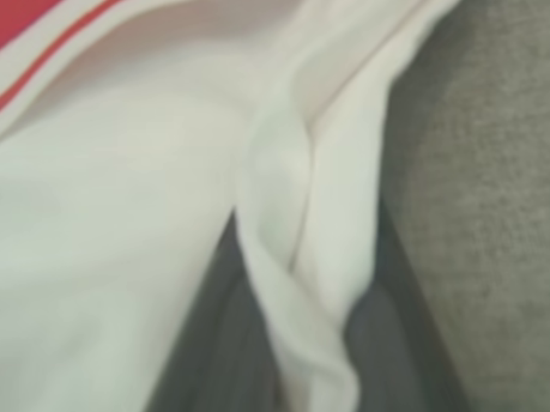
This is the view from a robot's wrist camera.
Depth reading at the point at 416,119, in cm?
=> 9.3 cm.
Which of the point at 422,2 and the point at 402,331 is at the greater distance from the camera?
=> The point at 422,2.
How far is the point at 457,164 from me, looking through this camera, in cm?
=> 8.7 cm.
